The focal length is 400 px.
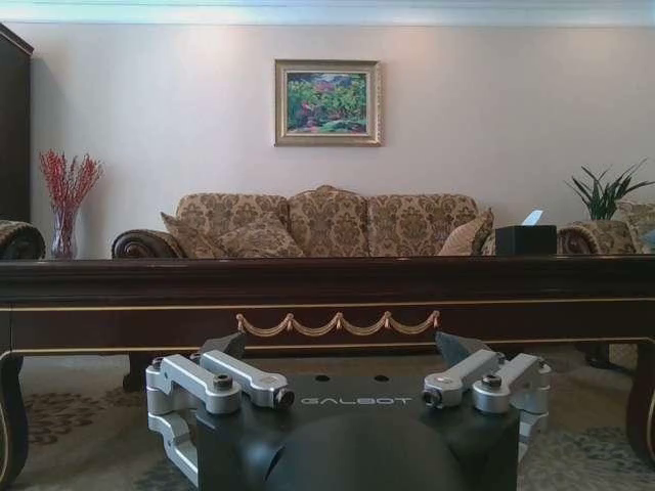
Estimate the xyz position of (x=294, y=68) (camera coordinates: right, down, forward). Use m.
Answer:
(-0.214, -1.364, 3.010)

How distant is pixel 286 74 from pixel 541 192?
7.055 ft

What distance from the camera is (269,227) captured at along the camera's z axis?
2.54 metres

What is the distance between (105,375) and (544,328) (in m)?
1.72

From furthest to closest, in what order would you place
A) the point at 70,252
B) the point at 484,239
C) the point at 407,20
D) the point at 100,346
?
1. the point at 407,20
2. the point at 70,252
3. the point at 484,239
4. the point at 100,346

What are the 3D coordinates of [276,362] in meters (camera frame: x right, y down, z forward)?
(-0.224, 0.558, 1.957)

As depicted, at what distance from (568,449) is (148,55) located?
3.40m

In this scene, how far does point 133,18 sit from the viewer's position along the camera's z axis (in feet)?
9.80

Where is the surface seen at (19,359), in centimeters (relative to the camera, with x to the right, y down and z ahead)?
(-70.6, 25.9, 92.5)

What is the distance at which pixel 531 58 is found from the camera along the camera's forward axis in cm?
308.7

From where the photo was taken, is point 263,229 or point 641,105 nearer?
point 263,229

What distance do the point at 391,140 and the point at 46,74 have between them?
262.5 centimetres

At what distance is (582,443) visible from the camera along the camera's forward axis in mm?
1076

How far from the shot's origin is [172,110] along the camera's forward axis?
298.5 cm

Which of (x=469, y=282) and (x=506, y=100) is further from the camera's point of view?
(x=506, y=100)

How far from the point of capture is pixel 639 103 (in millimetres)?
3103

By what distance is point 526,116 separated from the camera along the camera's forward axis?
3070 mm

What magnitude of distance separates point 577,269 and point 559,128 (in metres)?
2.69

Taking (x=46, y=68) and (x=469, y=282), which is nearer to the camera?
(x=469, y=282)

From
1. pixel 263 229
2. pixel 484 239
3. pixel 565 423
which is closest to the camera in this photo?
pixel 565 423

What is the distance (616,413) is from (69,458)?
161.8 centimetres

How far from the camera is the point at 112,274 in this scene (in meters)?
0.85

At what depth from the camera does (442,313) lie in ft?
2.97
